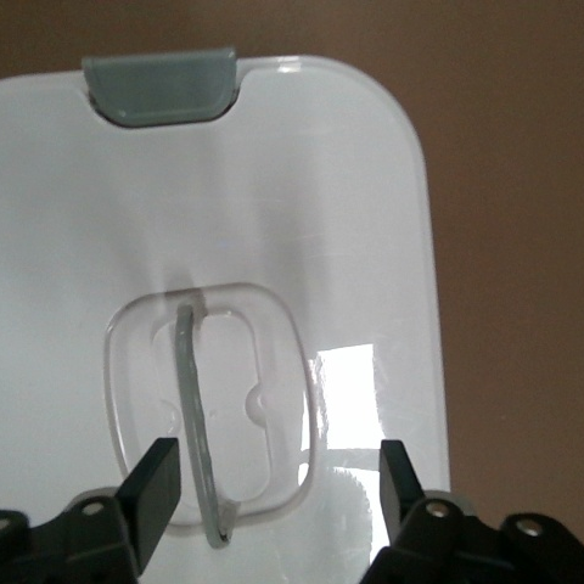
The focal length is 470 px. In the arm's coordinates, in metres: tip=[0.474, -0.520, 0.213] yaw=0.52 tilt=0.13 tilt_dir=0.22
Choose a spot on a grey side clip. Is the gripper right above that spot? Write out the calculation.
Grey side clip: at (167, 88)
Going straight down, the gripper lands at: (270, 407)
Offset right in the picture ≈ -0.041 m
Offset up in the picture ≈ 0.147 m
Picture right, in the arm's axes = (cos(yaw), sin(yaw)) = (cos(0.52), sin(0.52)) = (0.868, 0.497)
Picture up, in the arm's axes = (-sin(yaw), cos(yaw)) = (-0.497, 0.868)
Move = offset right * picture right + offset up * picture up = -0.041 * (0.868, 0.497) + 0.147 * (-0.497, 0.868) = (-0.109, 0.107) m
New position = tip + move = (0.474, -0.520) + (-0.109, 0.107) = (0.365, -0.413) m
Length of the move = sqrt((-0.109)^2 + 0.107^2) = 0.153 m
Lined up (within 0.02 m)? 0.153 >= 0.02, so no
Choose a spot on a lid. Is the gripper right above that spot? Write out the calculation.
Lid: at (219, 279)
Going straight down, the gripper lands at: (270, 407)
Offset right in the picture ≈ -0.022 m
Offset up in the picture ≈ 0.063 m
Picture right, in the arm's axes = (cos(yaw), sin(yaw)) = (cos(0.52), sin(0.52)) = (0.868, 0.497)
Picture up, in the arm's axes = (-sin(yaw), cos(yaw)) = (-0.497, 0.868)
Move = offset right * picture right + offset up * picture up = -0.022 * (0.868, 0.497) + 0.063 * (-0.497, 0.868) = (-0.050, 0.044) m
New position = tip + move = (0.474, -0.520) + (-0.050, 0.044) = (0.424, -0.476) m
Length of the move = sqrt((-0.050)^2 + 0.044^2) = 0.067 m
Lined up (within 0.02 m)? 0.067 >= 0.02, so no
